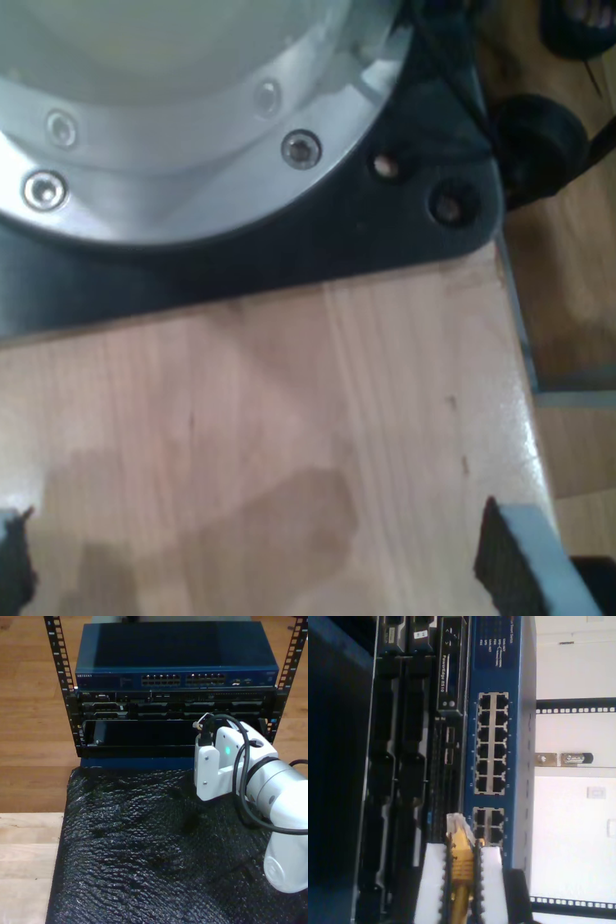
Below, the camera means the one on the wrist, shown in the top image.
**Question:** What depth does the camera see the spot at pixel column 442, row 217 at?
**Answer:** 185 millimetres

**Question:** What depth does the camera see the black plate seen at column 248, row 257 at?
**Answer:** 160 millimetres

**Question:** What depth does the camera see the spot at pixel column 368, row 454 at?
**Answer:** 179 millimetres

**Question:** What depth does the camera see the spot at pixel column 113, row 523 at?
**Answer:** 171 millimetres

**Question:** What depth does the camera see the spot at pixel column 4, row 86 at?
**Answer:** 100 millimetres

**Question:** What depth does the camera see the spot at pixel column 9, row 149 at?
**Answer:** 130 millimetres

